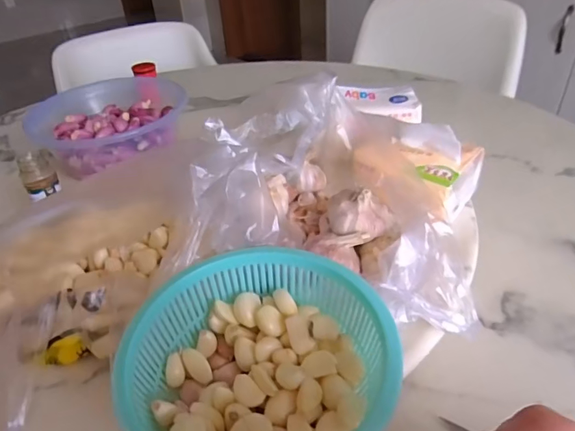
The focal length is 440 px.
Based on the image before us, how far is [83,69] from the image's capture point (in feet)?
4.156

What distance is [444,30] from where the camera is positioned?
3.904 ft

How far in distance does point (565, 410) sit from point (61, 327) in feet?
1.413

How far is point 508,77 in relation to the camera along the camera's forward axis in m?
1.155

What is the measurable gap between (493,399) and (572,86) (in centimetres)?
144.1

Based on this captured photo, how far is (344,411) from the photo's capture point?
288 mm

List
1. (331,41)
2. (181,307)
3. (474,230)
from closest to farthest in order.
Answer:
(181,307) < (474,230) < (331,41)

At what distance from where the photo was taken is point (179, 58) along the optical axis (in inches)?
53.73

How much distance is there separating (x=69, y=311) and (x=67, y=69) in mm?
1110

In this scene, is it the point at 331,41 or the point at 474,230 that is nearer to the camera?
the point at 474,230

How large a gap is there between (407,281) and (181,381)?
19.5cm

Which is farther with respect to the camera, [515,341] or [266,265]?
[515,341]

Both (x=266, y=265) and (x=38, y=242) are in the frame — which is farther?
(x=38, y=242)

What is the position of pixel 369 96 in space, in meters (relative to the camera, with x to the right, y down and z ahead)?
(0.111, -0.162, 0.601)

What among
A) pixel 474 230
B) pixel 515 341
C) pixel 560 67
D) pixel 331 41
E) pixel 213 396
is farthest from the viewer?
pixel 331 41

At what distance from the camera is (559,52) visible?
1453 millimetres

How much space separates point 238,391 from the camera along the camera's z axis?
1.031ft

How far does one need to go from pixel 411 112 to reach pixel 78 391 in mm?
487

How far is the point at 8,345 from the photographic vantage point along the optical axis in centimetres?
37.3

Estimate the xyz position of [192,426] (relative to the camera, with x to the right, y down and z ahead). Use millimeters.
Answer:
(-59, 130, 272)

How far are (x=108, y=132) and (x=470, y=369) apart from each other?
0.556 metres

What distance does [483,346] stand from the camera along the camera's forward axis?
41.9cm

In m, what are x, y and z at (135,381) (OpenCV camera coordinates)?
(-0.102, 0.111, 0.293)
